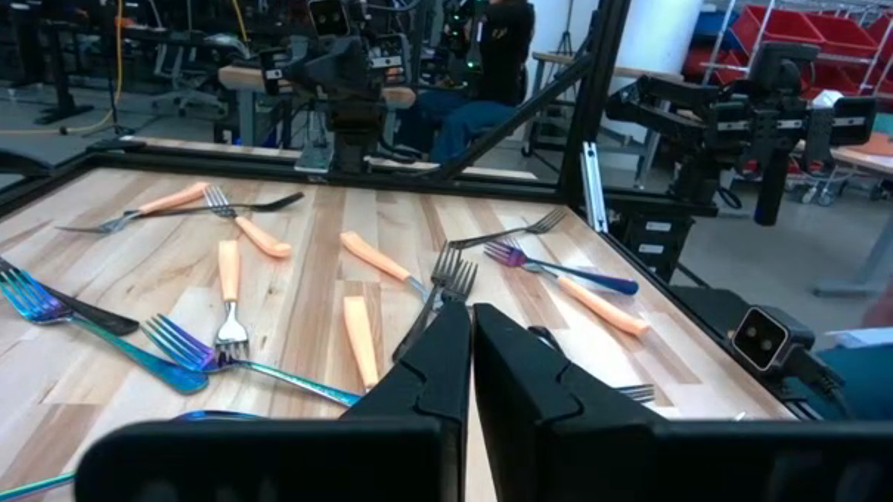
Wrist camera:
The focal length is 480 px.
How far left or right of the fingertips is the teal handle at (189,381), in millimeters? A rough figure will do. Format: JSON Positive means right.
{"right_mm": -170}
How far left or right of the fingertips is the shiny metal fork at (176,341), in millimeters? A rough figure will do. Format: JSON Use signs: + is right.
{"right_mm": -196}
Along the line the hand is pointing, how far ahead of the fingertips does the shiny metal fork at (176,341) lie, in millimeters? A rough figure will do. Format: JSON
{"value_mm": 209}
